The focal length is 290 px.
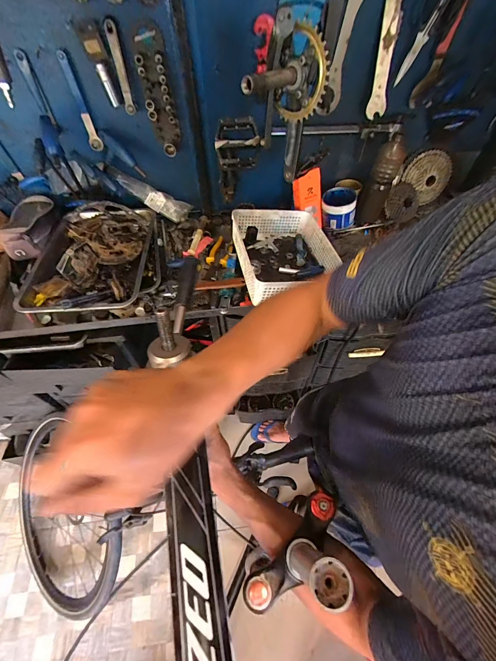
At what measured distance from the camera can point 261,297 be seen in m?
0.67

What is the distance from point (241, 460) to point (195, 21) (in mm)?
965

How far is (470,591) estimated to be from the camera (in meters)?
0.19

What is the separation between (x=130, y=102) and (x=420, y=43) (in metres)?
0.72

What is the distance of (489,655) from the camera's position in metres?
0.18

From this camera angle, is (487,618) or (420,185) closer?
(487,618)

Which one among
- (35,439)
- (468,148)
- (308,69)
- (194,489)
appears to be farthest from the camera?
(35,439)

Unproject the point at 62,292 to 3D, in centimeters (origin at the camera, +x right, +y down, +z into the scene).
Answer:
(-47.1, -9.7, 73.7)

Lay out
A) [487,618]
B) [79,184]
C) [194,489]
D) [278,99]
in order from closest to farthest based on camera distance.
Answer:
[487,618], [194,489], [278,99], [79,184]

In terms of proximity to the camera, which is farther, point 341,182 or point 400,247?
point 341,182

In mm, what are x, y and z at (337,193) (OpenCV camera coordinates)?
(285, -435, 923)

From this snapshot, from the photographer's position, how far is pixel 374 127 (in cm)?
82.2

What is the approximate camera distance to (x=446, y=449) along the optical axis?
0.21 meters

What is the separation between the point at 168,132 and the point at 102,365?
0.67m

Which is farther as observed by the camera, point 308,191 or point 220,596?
point 308,191

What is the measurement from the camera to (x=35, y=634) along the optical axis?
3.428 feet

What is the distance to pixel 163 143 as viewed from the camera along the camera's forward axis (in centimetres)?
79.6

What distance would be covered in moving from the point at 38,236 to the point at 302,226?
748 mm

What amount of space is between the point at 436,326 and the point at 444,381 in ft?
0.14

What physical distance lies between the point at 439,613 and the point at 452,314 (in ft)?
0.71

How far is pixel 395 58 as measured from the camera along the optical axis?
71.5cm

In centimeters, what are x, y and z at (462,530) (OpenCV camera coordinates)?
(14.2, 13.2, 19.2)

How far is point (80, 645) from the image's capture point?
1.02m
